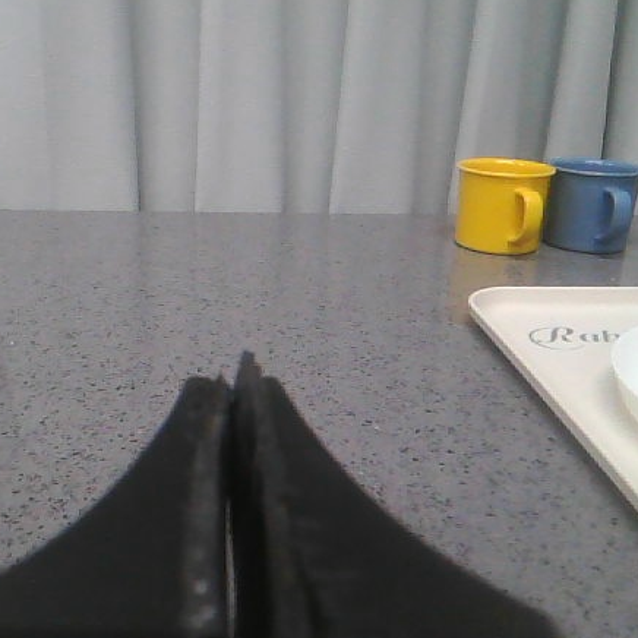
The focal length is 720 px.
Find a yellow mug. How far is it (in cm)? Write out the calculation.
Pixel: (502, 190)
Edge pixels: (458, 204), (543, 208)
Apparent size = √((543 − 458)² + (208 − 204)²) = 85 px
Actual size ≈ 7.0 cm
Distance = focal length × actual size / apparent size = 720 × 7.0 / 85 = 59.3 cm
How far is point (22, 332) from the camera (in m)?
0.427
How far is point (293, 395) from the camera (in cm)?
35.3
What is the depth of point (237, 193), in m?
0.718
